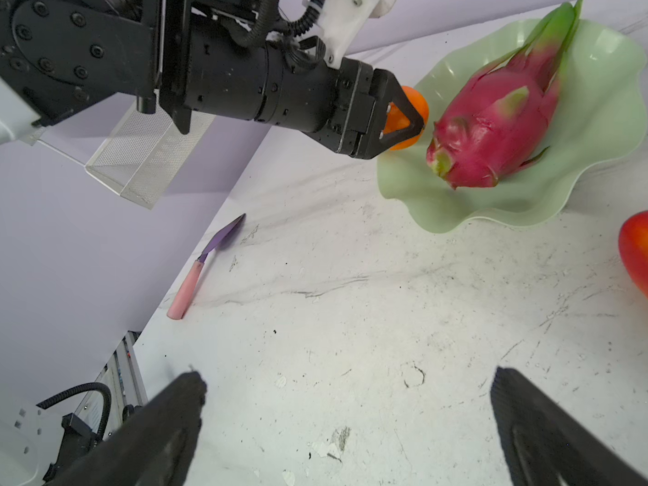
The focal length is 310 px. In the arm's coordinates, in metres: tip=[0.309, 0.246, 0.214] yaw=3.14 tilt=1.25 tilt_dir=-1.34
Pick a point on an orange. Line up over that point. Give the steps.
Orange: pixel (396, 121)
Where the gripper would land: (504, 443)
Offset right in the picture: about 0.007 m (measured parallel to the ground, though from here the point appears left of the landing spot)
Offset up in the picture: about 0.219 m
Picture right, in the arm's axes = (cos(yaw), sin(yaw)) = (cos(3.14), sin(3.14)) = (-1.000, 0.002)
Picture up, in the arm's axes = (-sin(yaw), cos(yaw)) = (-0.002, -1.000)
Move = offset right * picture right + offset up * picture up = 0.007 * (-1.000, 0.002) + 0.219 * (-0.002, -1.000) = (-0.007, -0.219) m
Goal = tip + move = (0.309, 0.246) + (-0.007, -0.219) = (0.302, 0.027) m
Distance to move = sqrt((-0.007)^2 + (-0.219)^2) = 0.219 m
Lined up to begin with (within 0.02 m)? 0.219 >= 0.02, so no
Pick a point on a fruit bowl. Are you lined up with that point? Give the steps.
Fruit bowl: pixel (598, 123)
Where the gripper would land: (504, 443)
Offset right in the picture: about 0.145 m
Offset up in the picture: about 0.181 m
Picture right, in the arm's axes = (cos(yaw), sin(yaw)) = (cos(3.14), sin(3.14)) = (-1.000, 0.002)
Picture up, in the arm's axes = (-sin(yaw), cos(yaw)) = (-0.002, -1.000)
Move = offset right * picture right + offset up * picture up = 0.145 * (-1.000, 0.002) + 0.181 * (-0.002, -1.000) = (-0.145, -0.181) m
Goal = tip + move = (0.309, 0.246) + (-0.145, -0.181) = (0.164, 0.065) m
Distance to move = sqrt((-0.145)^2 + (-0.181)^2) = 0.232 m
Lined up (within 0.02 m)? 0.232 >= 0.02, so no
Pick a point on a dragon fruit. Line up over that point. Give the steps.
Dragon fruit: pixel (491, 127)
Where the gripper would land: (504, 443)
Offset right in the picture: about 0.075 m (measured parallel to the ground, though from here the point appears left of the landing spot)
Offset up in the picture: about 0.184 m
Picture right, in the arm's axes = (cos(yaw), sin(yaw)) = (cos(3.14), sin(3.14)) = (-1.000, 0.002)
Picture up, in the arm's axes = (-sin(yaw), cos(yaw)) = (-0.002, -1.000)
Move = offset right * picture right + offset up * picture up = 0.075 * (-1.000, 0.002) + 0.184 * (-0.002, -1.000) = (-0.075, -0.184) m
Goal = tip + move = (0.309, 0.246) + (-0.075, -0.184) = (0.234, 0.062) m
Distance to move = sqrt((-0.075)^2 + (-0.184)^2) = 0.199 m
Lined up to begin with (within 0.02 m)? 0.199 >= 0.02, so no
